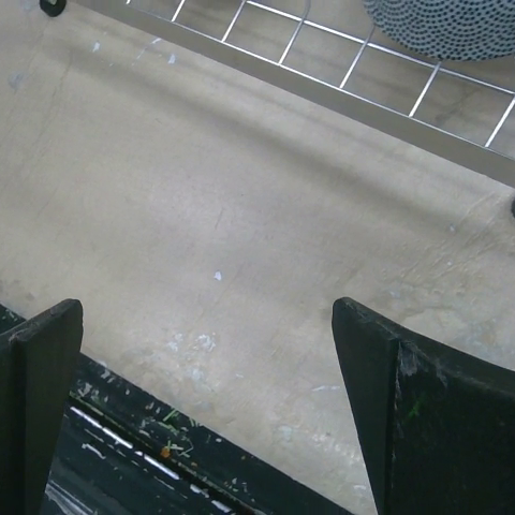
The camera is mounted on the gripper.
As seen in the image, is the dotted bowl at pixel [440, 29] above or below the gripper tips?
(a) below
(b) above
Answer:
b
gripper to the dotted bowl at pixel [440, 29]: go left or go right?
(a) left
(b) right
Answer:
b
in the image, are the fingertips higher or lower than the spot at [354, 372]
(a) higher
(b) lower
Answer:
a
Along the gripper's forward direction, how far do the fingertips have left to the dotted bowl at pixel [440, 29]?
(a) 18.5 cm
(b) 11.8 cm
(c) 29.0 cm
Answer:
b
